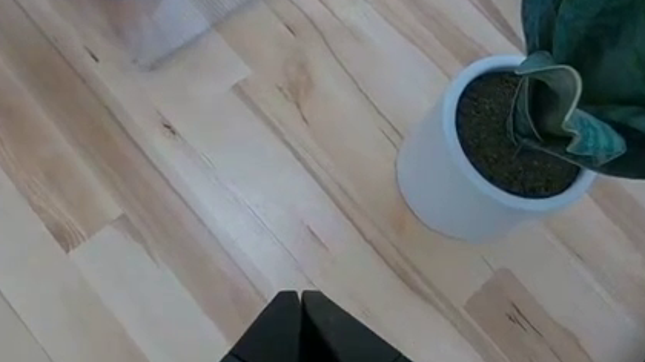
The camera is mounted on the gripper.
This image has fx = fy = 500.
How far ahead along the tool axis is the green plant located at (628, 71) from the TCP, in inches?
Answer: 4 inches.
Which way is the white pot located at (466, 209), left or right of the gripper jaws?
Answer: Right.
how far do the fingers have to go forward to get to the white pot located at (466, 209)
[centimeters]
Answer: 18 centimeters.
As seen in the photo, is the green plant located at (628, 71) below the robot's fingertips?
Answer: No.
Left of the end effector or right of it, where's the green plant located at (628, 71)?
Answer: Right.
